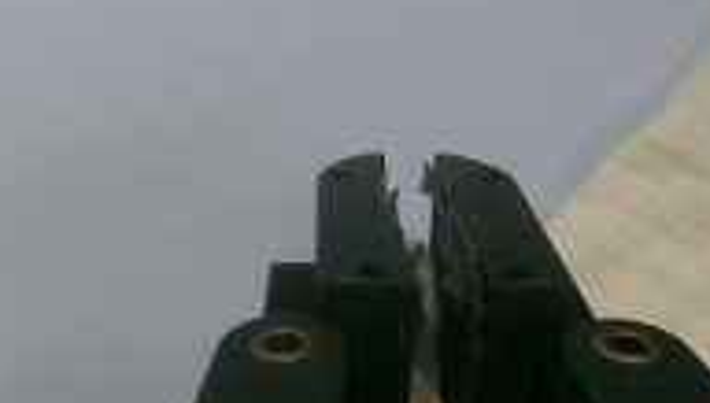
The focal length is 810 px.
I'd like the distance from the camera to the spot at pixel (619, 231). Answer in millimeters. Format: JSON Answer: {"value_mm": 182}
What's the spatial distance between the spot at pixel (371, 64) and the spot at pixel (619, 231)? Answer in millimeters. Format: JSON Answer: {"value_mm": 75}
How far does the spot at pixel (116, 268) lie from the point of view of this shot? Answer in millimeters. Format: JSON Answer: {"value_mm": 168}
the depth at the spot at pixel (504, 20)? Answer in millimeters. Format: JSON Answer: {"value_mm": 223}
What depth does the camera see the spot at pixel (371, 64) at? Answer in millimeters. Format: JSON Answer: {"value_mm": 210}
